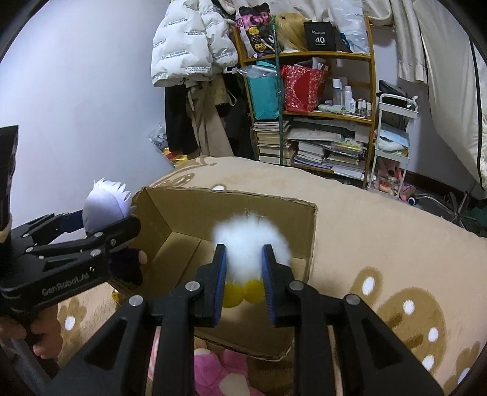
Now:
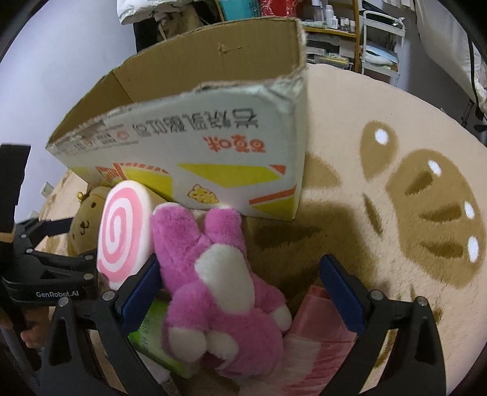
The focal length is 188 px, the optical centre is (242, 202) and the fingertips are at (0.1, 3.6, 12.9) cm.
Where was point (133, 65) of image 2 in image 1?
[166, 194]
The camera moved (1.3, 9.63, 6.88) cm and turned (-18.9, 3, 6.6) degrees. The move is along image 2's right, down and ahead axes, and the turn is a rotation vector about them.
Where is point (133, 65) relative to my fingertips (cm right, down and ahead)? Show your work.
Same point in image 1: (166, 194)
Lens distortion: too large to triangulate
Depth by eye ≈ 16.0 cm
Right of the camera ≈ -13.9 cm
Down from the camera ≈ -17.4 cm
Offset = (right, down, depth) − fingertips = (-13.9, -17.4, 16.0) − (0.1, 3.6, 12.9) = (-14.0, -21.0, 3.1) cm
Would the fingertips close on that exact spot? no
